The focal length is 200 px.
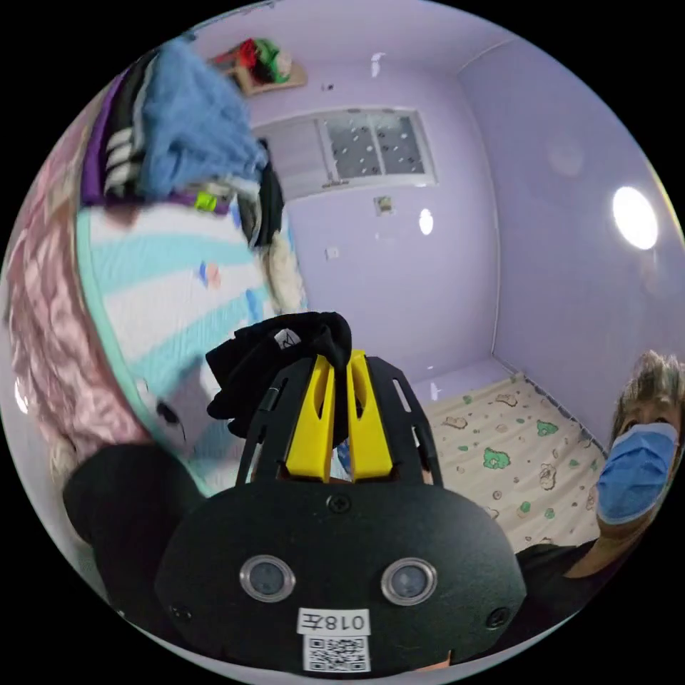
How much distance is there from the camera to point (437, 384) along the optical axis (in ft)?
11.08

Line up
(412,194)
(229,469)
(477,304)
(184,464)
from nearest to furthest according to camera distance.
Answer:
1. (184,464)
2. (229,469)
3. (412,194)
4. (477,304)

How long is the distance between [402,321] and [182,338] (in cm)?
297.3

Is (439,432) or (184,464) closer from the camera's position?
(184,464)

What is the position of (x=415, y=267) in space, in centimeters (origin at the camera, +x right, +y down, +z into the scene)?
(101.9, -117.8, 267.7)

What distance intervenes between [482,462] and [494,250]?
329.7 centimetres

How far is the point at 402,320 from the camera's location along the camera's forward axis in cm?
301.0

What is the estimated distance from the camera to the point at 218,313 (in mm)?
523

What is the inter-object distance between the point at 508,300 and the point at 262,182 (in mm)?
3952

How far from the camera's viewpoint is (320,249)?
2.46m

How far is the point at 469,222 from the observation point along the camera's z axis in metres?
2.42

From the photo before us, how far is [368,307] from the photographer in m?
2.87

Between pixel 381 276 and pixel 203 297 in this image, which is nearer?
pixel 203 297

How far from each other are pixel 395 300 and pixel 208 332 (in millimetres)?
2731

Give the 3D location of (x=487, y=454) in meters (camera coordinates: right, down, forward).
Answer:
(1.776, 1.319, 1.921)

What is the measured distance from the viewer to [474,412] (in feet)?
8.28

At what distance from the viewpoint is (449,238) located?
2.51 metres

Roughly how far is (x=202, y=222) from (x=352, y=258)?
2335 mm

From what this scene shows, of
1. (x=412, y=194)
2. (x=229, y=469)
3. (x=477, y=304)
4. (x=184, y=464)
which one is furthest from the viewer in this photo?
(x=477, y=304)

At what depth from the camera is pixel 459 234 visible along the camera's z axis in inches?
98.07

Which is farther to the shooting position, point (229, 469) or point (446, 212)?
point (446, 212)

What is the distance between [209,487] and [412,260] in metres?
3.06

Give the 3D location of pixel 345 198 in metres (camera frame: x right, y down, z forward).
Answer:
(0.003, -1.977, 2.194)
